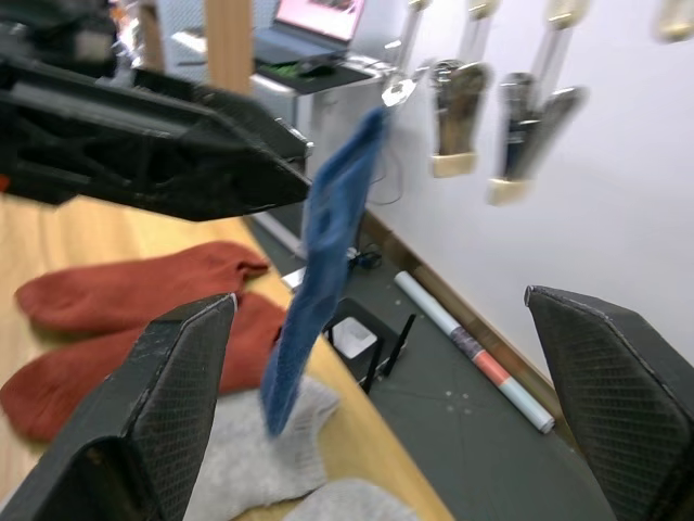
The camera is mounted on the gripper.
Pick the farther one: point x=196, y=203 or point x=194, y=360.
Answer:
point x=196, y=203
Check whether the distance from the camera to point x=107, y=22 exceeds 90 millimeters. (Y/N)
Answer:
Y
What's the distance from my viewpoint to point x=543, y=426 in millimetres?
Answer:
978 millimeters
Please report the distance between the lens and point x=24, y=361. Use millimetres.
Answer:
280 millimeters
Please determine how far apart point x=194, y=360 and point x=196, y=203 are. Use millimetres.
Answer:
50 millimeters
